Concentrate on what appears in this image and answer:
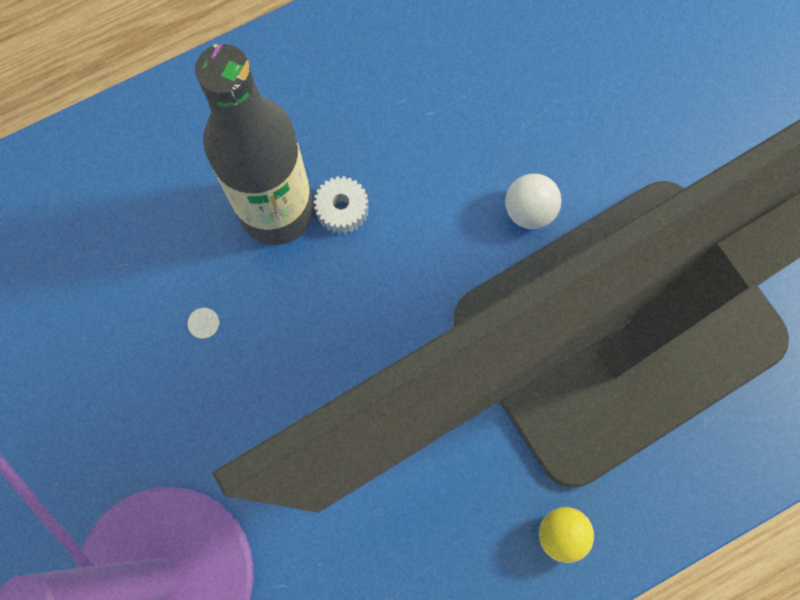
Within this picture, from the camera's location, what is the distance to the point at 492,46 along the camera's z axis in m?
0.762

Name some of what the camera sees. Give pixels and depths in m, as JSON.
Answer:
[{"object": "monitor", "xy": [558, 319], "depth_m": 0.346}, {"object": "ball", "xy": [566, 535], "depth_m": 0.629}]

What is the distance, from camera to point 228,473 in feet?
0.867

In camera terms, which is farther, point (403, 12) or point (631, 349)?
point (403, 12)

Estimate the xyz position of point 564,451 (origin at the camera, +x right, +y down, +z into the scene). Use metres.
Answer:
(0.122, 0.112, 0.670)

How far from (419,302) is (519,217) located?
0.101 metres

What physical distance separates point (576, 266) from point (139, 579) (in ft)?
1.247

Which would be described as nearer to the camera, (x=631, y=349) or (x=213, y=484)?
(x=631, y=349)

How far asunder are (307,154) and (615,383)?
11.98 inches

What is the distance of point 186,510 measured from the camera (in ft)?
2.151

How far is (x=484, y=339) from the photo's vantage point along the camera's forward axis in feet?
0.908

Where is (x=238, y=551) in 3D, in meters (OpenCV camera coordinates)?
(-0.116, 0.180, 0.649)

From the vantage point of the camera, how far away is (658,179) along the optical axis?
734mm

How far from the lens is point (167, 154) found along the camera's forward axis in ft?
2.421

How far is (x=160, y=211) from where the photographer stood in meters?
0.726

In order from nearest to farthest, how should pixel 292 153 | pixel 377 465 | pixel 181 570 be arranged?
pixel 377 465
pixel 292 153
pixel 181 570

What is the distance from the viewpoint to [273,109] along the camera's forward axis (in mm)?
570

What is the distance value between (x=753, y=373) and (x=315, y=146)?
0.386 m
